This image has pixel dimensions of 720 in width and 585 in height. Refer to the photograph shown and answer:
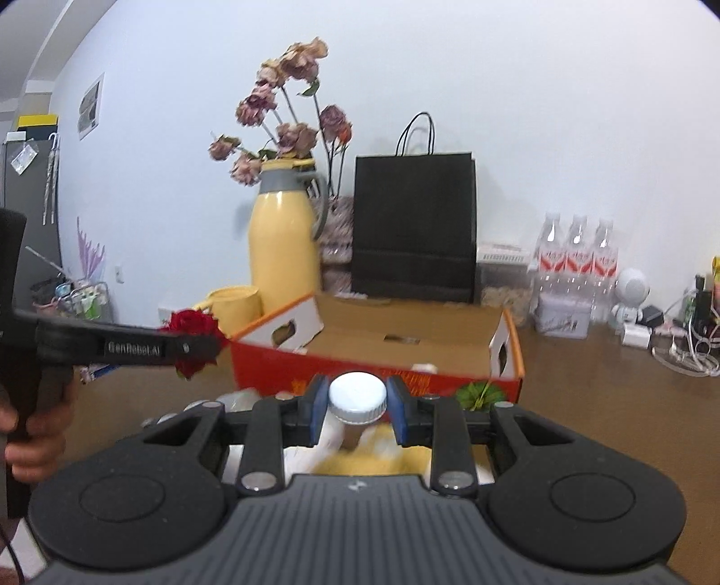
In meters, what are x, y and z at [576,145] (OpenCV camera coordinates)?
(0.463, -0.331, 0.548)

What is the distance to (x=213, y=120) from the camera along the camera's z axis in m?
0.919

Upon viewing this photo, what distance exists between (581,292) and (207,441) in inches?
28.15

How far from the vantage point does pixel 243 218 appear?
959mm

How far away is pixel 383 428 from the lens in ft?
0.743

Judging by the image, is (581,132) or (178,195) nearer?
(581,132)

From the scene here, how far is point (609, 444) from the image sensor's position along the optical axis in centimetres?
25.6

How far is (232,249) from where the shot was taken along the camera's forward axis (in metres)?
1.008

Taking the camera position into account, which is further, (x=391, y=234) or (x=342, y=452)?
(x=391, y=234)

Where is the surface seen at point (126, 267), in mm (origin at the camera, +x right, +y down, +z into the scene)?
(-1136, -162, 1349)

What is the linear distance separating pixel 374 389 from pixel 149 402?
0.372 m

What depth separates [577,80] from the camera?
49.8 centimetres

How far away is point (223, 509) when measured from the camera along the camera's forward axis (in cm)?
4.5

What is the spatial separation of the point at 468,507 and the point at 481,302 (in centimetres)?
61.0

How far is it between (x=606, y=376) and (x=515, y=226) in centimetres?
38.4

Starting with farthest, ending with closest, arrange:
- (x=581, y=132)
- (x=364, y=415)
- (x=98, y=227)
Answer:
(x=98, y=227), (x=581, y=132), (x=364, y=415)

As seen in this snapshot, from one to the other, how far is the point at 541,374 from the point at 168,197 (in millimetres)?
1301

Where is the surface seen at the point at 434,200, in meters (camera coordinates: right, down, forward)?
(0.144, -0.192, 0.613)

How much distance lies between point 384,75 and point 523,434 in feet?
2.747

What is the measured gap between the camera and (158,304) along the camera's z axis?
4.202 feet

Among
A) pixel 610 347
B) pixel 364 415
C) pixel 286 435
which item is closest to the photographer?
pixel 286 435

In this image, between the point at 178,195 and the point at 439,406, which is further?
the point at 178,195

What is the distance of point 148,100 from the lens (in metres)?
1.043
